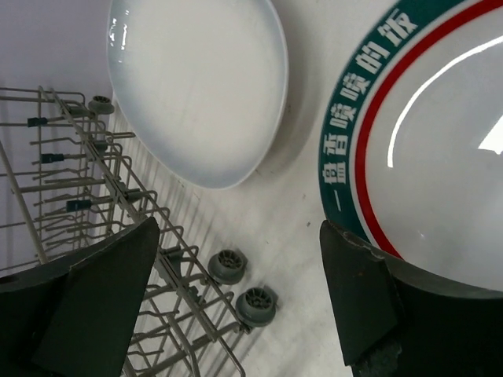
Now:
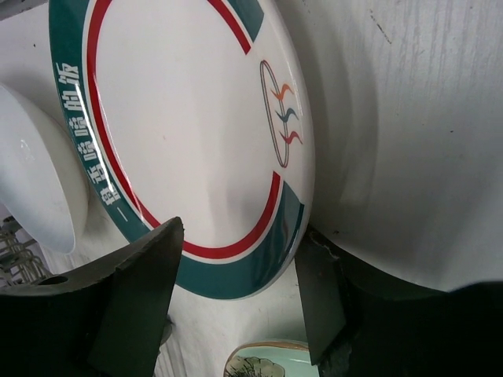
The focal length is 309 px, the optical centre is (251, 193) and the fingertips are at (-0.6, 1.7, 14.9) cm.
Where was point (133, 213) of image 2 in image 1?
[352, 206]
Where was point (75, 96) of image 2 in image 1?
[380, 54]
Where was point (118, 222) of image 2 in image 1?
[327, 205]
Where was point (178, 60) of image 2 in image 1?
out of view
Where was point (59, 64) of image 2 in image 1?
[399, 12]
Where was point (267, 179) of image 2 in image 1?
out of view
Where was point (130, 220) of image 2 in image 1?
[345, 212]
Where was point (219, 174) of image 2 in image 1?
out of view
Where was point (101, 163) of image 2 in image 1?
[346, 137]
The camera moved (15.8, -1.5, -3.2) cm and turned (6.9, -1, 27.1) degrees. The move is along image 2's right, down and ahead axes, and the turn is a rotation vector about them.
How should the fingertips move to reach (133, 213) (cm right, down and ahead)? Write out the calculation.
In image 1: (352, 206)
Lens distortion: small
Without the rotation = (352, 206) rotated by (-6.9, 1, -27.1) degrees = (362, 193)
Shift in x = 362 − 133 = 229 px
Pixels from centre = 362 − 251 = 111 px
Depth = (focal length × move right − pixels from centre × move ahead) / shift = (309 × 15.8 − 111 × (-3.2)) / 229 = (4882.2 − (-355.2)) / 229 = 5237.4 / 229 = 22.9 cm
Right of the camera = (x − centre x) × depth / focal length = (133 − 251) × 22.9 / 309 = -8.7 cm
Down from the camera = (y − centre y) × depth / focal length = (213 − 193) × 22.9 / 309 = 1.5 cm
From the fingertips = (right, down, depth) − fingertips = (-8.7, 1.5, 22.9) − (-0.6, 1.7, 14.9) = (-8.1, -0.2, 8.0) cm
Is that point where the fingertips would close? no
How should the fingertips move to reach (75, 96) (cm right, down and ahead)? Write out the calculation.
In image 1: (380, 54)
Lens distortion: small
Without the rotation = (380, 54) rotated by (-6.9, 1, -27.1) degrees = (313, 53)
Shift in x = 313 − 75 = 238 px
Pixels from centre = 313 − 251 = 62 px
Depth = (focal length × move right − pixels from centre × move ahead) / shift = (309 × 15.8 − 62 × (-3.2)) / 238 = (4882.2 − (-198.4)) / 238 = 5080.6 / 238 = 21.3 cm
Right of the camera ≈ -12.3 cm
Down from the camera ≈ -6.8 cm
From the fingertips = (right, down, depth) − fingertips = (-12.3, -6.8, 21.3) − (-0.6, 1.7, 14.9) = (-11.7, -8.5, 6.4) cm
Is that point where the fingertips would close? no
